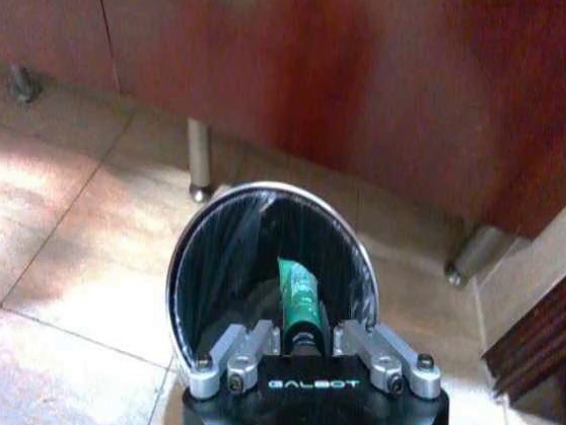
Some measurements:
Q1. Give the pixel coordinates of the trash bin.
A1. (202, 267)

Q2. Distance from the spot at (456, 135) to the spot at (275, 69)? No need to be exact.
A2. In the real scene, the spot at (275, 69) and the spot at (456, 135) are separated by 11 in, point to point.

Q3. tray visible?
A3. Nope.

